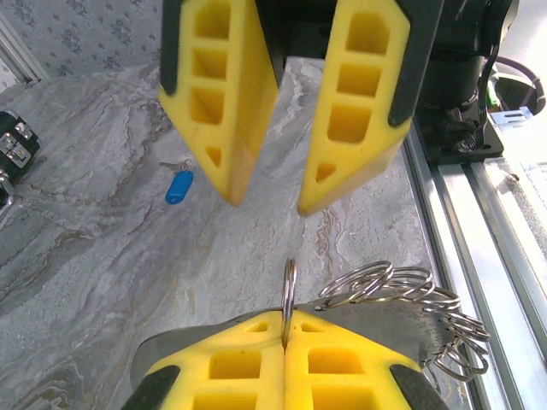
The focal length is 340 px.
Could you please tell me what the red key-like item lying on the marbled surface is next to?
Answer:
It's blue, not red; it's near the upper-left yellow finger.
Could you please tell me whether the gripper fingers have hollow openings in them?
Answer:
Yes, they do.
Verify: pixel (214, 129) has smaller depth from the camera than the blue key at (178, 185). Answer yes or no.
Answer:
Yes.
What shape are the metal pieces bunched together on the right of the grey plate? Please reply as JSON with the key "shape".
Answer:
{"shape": "ring"}
